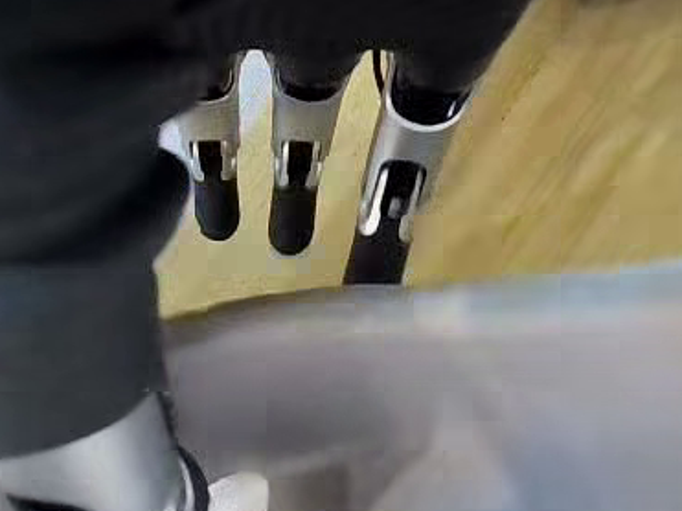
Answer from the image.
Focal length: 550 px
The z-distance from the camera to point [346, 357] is 13cm.
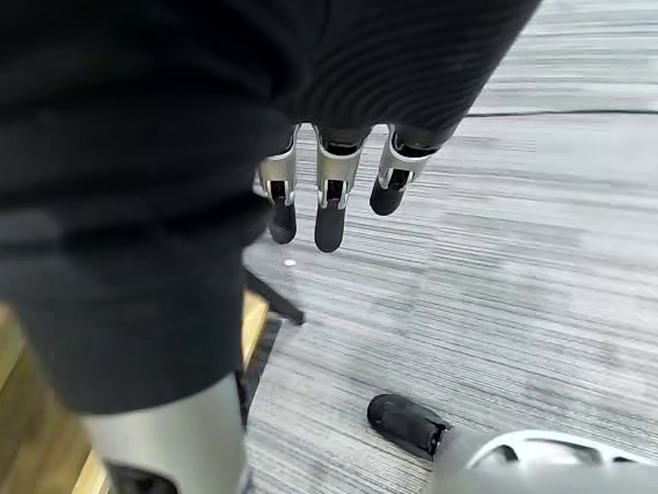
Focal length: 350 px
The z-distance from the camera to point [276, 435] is 55cm.
